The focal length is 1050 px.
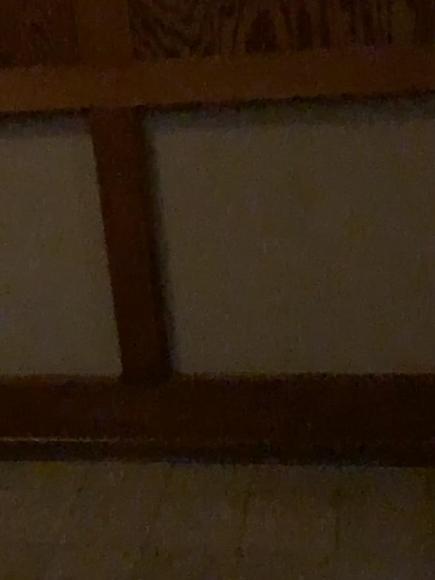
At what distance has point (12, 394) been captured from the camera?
2592 millimetres

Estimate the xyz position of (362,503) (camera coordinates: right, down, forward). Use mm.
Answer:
(321, 471, 2375)

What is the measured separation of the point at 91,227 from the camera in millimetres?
2398

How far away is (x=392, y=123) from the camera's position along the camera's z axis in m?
2.20

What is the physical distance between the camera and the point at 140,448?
257 cm

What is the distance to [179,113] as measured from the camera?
224 centimetres

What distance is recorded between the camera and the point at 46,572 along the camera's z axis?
222 cm

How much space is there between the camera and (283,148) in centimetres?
226

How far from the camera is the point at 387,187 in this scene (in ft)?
7.43

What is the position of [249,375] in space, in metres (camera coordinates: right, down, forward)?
(0.07, 0.20, 2.49)

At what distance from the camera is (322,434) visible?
8.16ft

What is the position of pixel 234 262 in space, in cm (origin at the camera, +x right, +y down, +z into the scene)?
(4, -6, 239)
